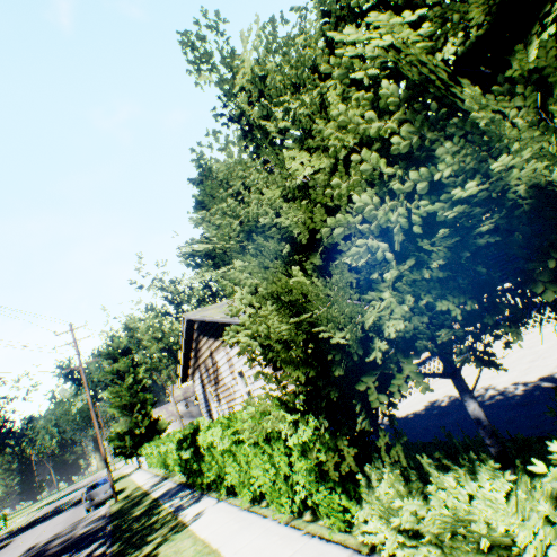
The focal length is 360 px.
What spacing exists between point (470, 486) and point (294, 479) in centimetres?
396

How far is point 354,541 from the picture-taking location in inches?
225

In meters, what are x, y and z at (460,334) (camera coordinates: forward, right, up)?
(2.62, 1.36, -0.40)

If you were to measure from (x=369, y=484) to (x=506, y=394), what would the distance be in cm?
541

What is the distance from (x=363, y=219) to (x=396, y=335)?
1.32m

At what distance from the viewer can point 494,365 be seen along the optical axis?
3.59 meters

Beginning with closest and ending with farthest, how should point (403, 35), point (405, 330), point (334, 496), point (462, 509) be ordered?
point (403, 35), point (405, 330), point (462, 509), point (334, 496)

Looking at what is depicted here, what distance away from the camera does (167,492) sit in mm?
18697

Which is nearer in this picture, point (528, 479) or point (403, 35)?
point (403, 35)

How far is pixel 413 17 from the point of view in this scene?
2162mm

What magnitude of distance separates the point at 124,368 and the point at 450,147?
50817 millimetres

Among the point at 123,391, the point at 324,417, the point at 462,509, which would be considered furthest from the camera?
the point at 123,391

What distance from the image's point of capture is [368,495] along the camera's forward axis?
5539mm

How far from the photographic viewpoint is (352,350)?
3.63m

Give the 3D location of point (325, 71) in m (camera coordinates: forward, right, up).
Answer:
(2.50, 0.35, 1.52)

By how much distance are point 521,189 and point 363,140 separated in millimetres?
1880

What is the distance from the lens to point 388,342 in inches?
151

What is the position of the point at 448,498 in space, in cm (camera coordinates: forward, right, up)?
(417, 194, -247)

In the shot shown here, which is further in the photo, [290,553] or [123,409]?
[123,409]

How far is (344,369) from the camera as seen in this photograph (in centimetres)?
429

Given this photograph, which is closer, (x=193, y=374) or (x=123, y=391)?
(x=193, y=374)

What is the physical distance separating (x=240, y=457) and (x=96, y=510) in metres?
22.8

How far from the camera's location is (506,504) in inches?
146
